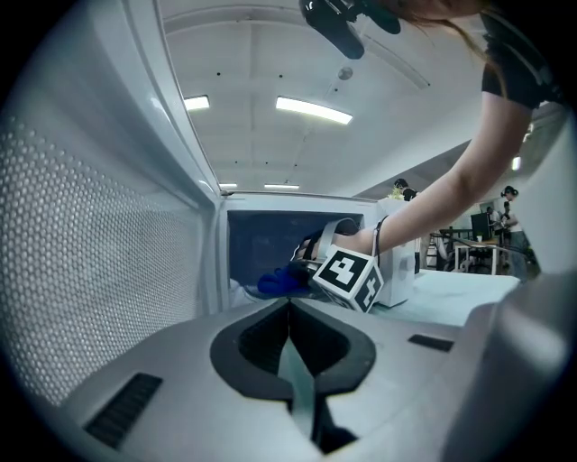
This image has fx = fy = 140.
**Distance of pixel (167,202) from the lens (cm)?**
7.9

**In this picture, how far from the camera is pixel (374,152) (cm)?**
267.5

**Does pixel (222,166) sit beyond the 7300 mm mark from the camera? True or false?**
false

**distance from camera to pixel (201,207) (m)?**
0.143

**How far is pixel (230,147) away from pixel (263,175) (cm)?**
175.3

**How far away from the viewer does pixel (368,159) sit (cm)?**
292.1

